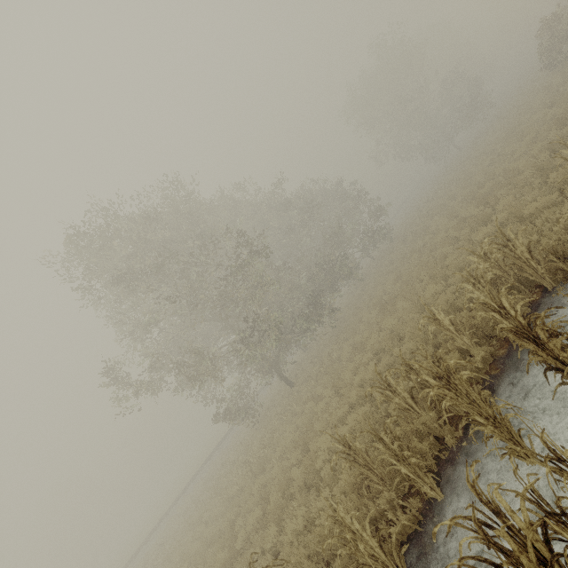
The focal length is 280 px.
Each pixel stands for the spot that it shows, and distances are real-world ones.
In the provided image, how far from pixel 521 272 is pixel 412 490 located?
5486 mm

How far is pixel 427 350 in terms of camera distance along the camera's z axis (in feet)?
26.9

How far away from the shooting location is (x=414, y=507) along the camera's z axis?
5.15 metres

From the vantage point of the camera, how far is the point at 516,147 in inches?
614

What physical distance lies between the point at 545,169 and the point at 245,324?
1868 centimetres

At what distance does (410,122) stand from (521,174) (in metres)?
28.3

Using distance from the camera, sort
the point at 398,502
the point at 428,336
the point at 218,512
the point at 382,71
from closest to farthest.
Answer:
the point at 398,502, the point at 428,336, the point at 218,512, the point at 382,71

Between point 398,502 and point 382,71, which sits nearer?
point 398,502

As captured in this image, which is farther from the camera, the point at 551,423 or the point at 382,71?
the point at 382,71

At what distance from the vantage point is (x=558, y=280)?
593 cm

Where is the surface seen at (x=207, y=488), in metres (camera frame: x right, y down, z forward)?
(-5.36, 14.27, 19.81)

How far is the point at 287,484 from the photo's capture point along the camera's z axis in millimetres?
9586

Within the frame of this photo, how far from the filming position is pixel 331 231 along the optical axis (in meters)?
26.5

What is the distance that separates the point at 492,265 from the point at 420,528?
5.36 m

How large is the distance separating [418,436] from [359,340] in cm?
875

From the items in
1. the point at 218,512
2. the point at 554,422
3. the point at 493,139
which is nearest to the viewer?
the point at 554,422

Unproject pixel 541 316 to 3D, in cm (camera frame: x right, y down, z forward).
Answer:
(368, 46, 406)

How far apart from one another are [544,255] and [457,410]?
4.24 metres

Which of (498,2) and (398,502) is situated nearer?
(398,502)

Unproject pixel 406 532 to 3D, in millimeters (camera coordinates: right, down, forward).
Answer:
(2129, 4296, 4918)

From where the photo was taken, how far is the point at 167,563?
48.9 feet
